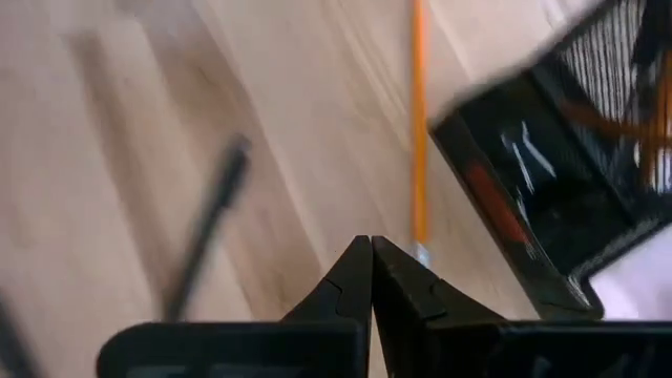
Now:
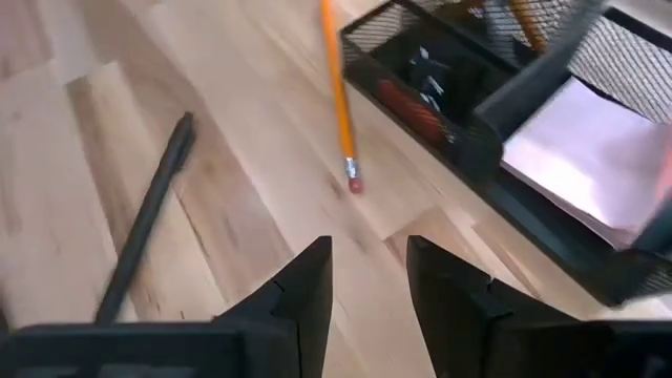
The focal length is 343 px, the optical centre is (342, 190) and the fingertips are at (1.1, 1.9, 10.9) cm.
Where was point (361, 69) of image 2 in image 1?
[453, 134]
